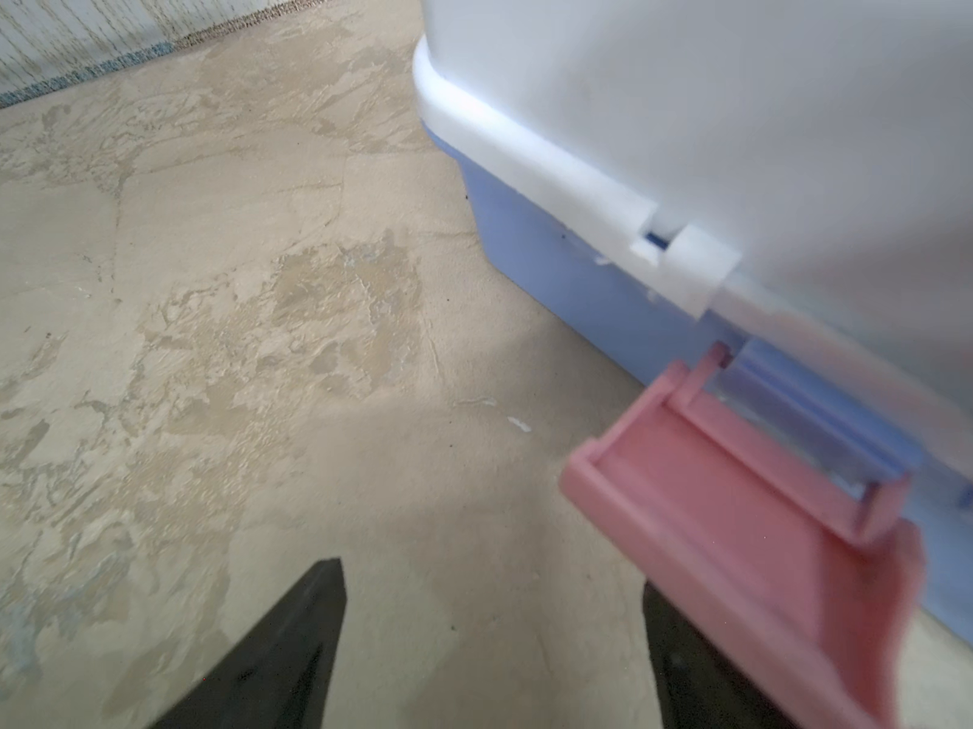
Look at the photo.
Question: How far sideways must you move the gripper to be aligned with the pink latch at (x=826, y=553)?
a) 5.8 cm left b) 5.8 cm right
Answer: b)

